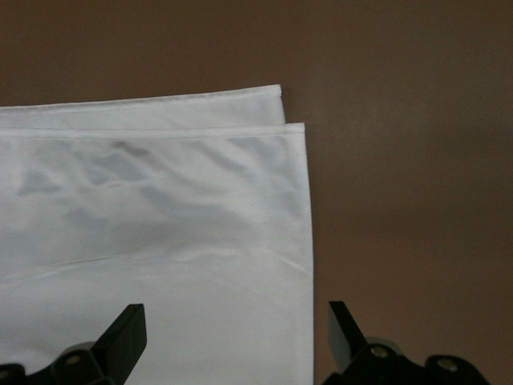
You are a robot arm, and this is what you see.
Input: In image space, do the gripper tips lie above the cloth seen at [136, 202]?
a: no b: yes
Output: a
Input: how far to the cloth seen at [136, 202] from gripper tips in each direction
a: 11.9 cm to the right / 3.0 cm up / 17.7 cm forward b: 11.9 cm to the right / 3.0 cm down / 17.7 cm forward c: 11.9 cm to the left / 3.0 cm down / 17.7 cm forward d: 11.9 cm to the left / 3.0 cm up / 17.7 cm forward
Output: d
